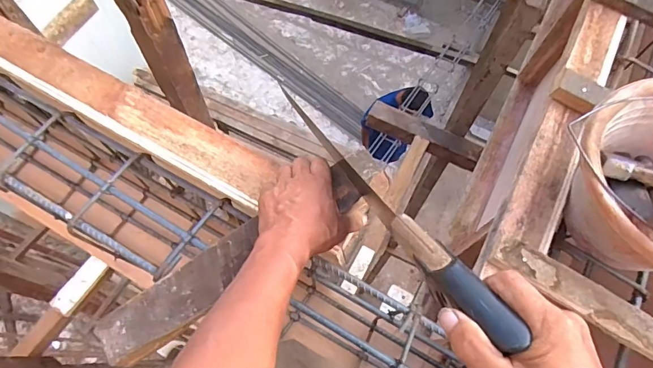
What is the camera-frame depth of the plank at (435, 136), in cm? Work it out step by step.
Edges: (370, 111), (478, 160)
Real size across the line of sight: about 31.7 cm
Apparent size = sqrt((478 - 370)^2 + (160 - 111)^2) = 119 px
Focal length: about 420 px
Distance from the camera = focal length * real size / apparent size = 420 * 31.7 / 119 = 111.9 cm
